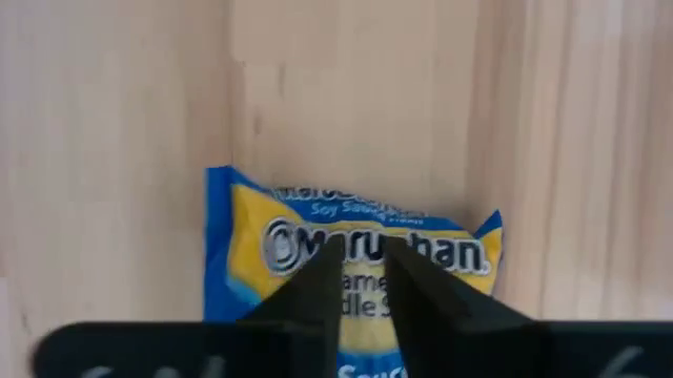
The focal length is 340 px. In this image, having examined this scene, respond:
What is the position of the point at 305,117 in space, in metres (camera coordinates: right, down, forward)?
(-0.013, -0.033, 0.152)

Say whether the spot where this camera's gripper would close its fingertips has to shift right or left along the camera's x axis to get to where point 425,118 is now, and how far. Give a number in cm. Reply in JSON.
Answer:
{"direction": "right", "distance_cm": 3.2}

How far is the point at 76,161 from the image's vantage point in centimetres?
13.8

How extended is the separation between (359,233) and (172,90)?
97 mm

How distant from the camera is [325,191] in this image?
15.2 cm

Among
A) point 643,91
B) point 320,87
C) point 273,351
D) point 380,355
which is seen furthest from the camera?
point 643,91

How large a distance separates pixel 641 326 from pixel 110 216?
165 mm

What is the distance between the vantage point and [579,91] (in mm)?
176

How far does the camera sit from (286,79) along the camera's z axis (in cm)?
15.0

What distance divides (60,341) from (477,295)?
66mm

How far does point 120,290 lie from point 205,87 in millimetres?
94

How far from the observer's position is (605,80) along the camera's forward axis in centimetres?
17.8

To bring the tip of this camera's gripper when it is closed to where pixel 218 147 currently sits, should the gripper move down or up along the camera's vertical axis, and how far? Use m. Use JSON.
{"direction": "up", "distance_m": 0.037}

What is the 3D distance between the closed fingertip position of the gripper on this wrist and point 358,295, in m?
0.026

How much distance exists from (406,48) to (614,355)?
0.147 meters

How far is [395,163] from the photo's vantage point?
0.530ft

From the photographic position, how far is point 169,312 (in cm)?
14.9

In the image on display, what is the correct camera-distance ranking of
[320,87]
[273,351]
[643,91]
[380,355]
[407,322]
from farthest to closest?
1. [643,91]
2. [320,87]
3. [380,355]
4. [407,322]
5. [273,351]

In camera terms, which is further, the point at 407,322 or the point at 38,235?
the point at 38,235

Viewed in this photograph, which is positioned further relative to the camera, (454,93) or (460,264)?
(454,93)

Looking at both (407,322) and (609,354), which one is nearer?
(609,354)

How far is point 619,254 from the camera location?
0.620 feet

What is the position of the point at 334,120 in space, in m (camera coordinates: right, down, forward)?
(0.000, -0.032, 0.155)

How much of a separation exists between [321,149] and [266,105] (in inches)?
1.21

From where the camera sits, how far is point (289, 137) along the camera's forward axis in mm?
152

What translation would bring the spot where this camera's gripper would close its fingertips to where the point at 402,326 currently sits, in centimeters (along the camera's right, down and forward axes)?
(0.7, 1.7, -2.1)

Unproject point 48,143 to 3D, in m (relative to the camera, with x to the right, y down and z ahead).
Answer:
(-0.115, -0.019, 0.136)
